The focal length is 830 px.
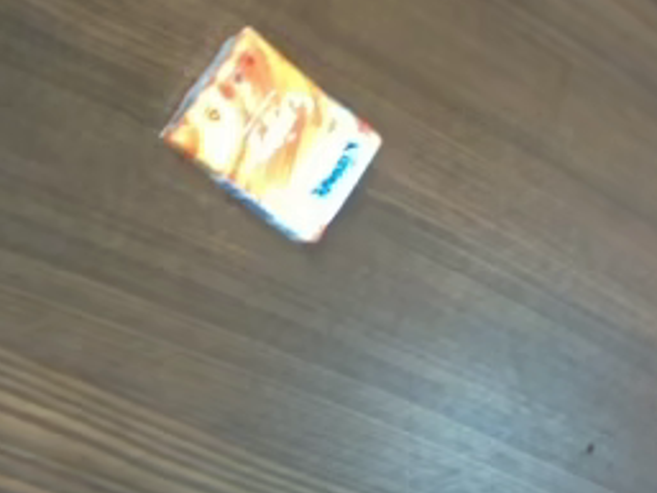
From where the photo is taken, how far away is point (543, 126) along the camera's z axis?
0.413m

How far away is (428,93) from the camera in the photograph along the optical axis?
384mm

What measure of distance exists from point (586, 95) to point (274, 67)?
0.592ft

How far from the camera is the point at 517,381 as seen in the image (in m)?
0.416

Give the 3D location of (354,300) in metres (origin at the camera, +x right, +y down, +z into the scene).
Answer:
(0.010, 0.024, 0.375)

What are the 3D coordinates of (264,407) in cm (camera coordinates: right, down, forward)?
(-2.8, 7.0, 36.0)

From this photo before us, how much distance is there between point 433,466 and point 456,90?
0.176 metres

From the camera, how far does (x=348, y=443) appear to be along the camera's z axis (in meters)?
0.379

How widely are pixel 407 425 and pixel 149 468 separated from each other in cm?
12.2

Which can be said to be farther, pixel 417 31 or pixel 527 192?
pixel 527 192

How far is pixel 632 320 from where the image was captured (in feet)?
1.460

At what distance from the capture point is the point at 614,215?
436 mm

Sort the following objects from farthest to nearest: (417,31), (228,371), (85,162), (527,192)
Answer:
(527,192) → (417,31) → (228,371) → (85,162)

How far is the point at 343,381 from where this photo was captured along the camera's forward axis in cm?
37.5

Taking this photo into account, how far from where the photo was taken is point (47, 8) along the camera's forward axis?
1.019ft

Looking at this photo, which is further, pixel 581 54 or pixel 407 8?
pixel 581 54

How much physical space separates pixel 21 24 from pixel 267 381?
0.178 metres

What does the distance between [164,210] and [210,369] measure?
0.229 feet

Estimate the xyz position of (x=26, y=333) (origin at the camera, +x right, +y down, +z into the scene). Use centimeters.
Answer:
(-11.8, 3.4, 31.5)

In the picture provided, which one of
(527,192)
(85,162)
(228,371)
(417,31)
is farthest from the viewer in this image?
(527,192)

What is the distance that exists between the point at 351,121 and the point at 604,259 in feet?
0.566

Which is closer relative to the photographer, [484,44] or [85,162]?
[85,162]

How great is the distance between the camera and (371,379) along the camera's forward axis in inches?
15.01
